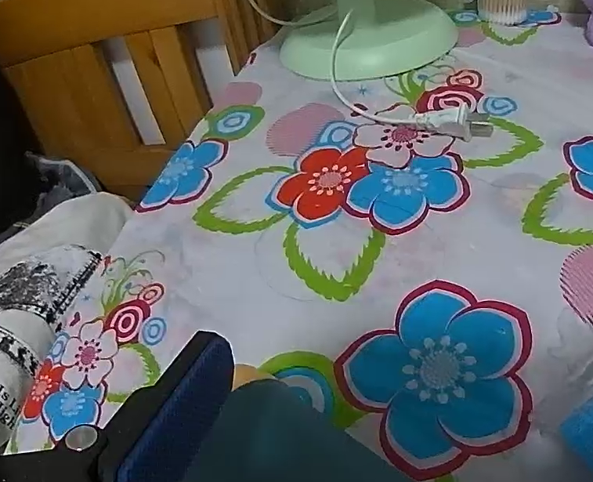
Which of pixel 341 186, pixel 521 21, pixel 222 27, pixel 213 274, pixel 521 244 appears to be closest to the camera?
pixel 521 244

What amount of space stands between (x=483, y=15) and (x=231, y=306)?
1.290 ft

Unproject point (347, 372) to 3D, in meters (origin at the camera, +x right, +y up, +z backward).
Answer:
(0.021, -0.059, -0.210)

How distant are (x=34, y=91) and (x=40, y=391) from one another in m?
0.669

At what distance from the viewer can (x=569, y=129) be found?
0.936 ft

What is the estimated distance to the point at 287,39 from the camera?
1.479 feet

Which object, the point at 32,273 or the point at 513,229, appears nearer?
the point at 513,229

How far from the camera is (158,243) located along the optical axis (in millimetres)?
304

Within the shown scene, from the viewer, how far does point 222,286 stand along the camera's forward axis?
265 mm

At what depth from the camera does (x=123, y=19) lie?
577 millimetres

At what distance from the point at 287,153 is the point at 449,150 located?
0.371ft

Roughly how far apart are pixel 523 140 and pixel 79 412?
0.317 m

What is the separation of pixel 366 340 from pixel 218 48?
50.0 centimetres

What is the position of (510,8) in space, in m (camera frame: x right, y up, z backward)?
(0.207, 0.238, -0.412)

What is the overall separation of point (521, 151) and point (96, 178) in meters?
0.762

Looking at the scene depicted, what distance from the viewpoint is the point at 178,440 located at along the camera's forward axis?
3.71 inches

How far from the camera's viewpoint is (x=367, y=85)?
1.258ft

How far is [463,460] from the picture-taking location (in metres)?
0.167

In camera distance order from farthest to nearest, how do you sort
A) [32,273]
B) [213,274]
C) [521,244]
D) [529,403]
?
[32,273] > [213,274] > [521,244] > [529,403]

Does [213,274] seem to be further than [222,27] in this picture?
No

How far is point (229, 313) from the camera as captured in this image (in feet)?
0.819

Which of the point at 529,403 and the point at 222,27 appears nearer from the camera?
the point at 529,403

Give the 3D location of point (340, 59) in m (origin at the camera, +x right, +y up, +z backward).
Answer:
(0.033, 0.156, -0.395)
